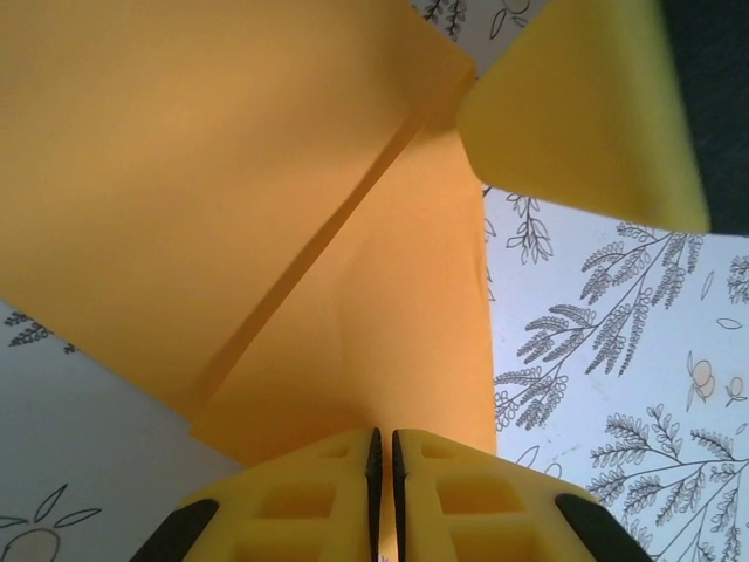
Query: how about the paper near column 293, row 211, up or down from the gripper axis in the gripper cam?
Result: up
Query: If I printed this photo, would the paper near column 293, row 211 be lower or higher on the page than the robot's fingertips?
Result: higher
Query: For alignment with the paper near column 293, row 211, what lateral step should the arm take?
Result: left 0.8 in
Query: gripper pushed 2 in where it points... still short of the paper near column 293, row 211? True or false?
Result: false
